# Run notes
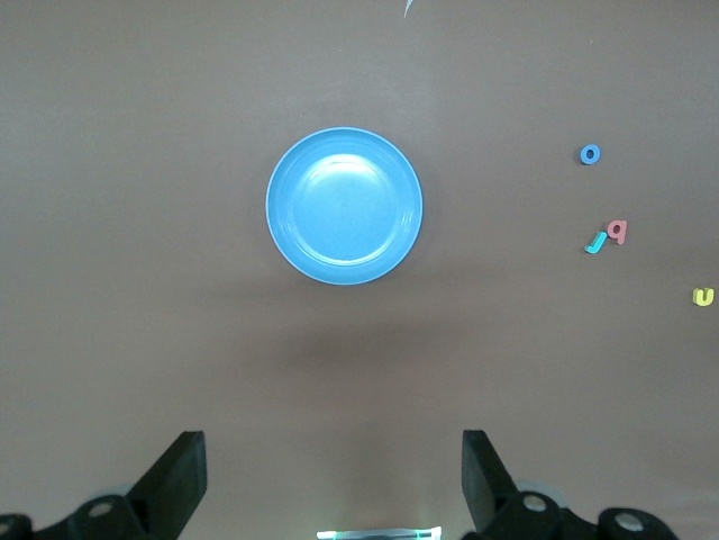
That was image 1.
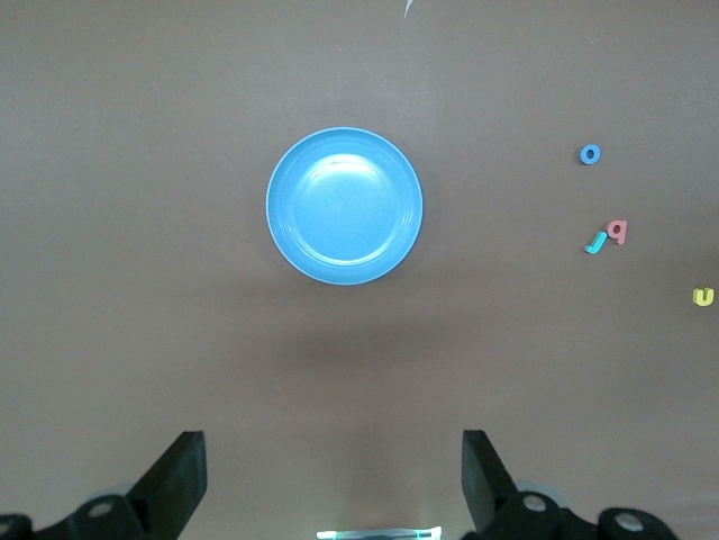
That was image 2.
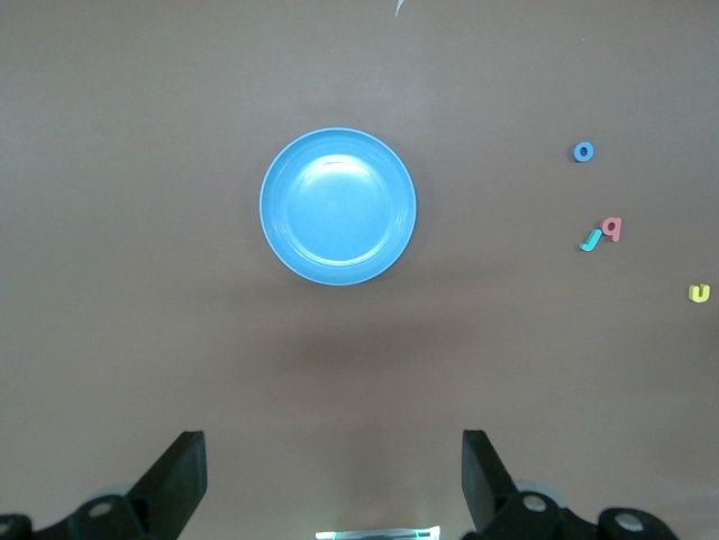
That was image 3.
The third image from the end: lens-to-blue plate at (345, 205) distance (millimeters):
566
